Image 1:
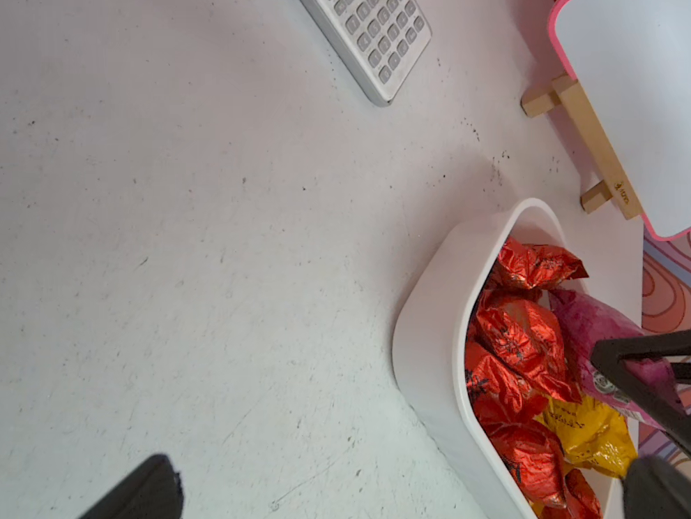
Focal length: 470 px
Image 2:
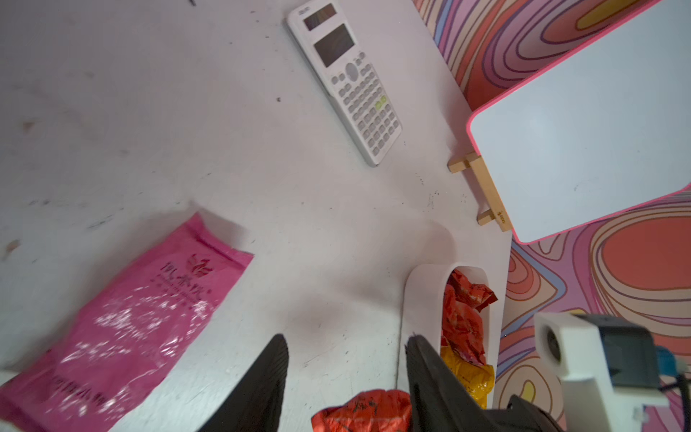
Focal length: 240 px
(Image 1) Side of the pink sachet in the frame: right.
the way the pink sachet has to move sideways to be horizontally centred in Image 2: right.
